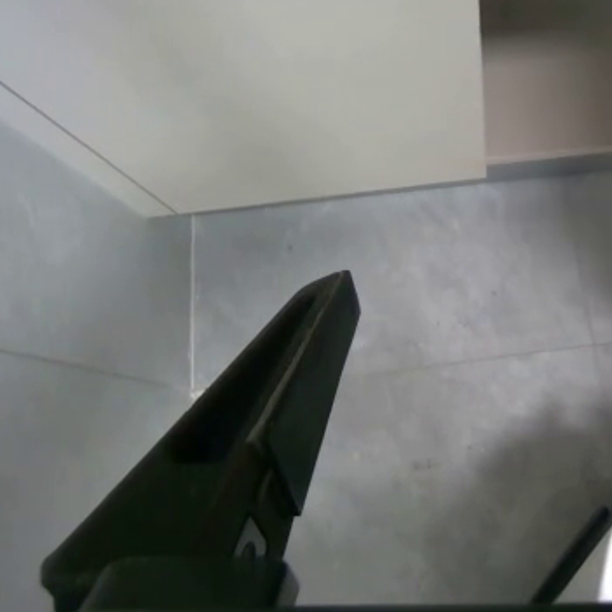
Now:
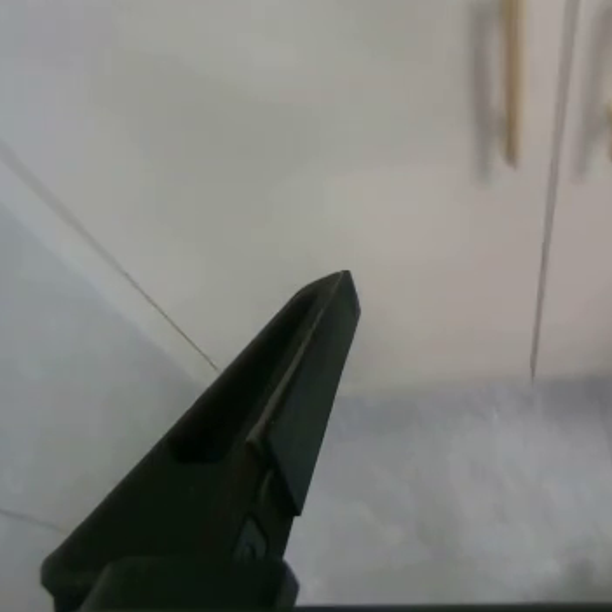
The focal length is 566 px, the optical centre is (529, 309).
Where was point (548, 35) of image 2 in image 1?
out of view
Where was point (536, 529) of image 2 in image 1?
[501, 335]
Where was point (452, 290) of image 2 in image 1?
[375, 63]
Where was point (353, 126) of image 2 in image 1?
out of view
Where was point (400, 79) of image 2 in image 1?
out of view
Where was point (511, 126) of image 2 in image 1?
out of view
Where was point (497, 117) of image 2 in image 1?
out of view
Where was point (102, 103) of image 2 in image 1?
out of view
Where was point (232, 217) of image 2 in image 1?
out of view
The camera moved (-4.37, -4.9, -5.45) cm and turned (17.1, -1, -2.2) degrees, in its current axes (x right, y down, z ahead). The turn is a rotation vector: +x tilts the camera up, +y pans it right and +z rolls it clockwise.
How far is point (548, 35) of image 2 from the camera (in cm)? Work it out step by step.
In image 1: out of view, so can't triangulate
Estimated depth ≈ 38.4 cm
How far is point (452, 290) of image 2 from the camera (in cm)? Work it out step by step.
In image 1: (375, 63)
Lens distortion: small
Without the rotation = (375, 63) rotated by (-17.1, 1, 2.2) degrees = (403, 241)
Parallax in x = 403 - 452 = -49 px
Pixels from centre = 403 - 529 = -126 px
Depth = (focal length * move right - pixels from centre * move ahead) / parallax = (566 * (-4.37) - (-126) * (-5.45)) / (-49) = (-2473.42 - 686.7) / (-49) = -3160.12 / (-49) = 64.5 cm
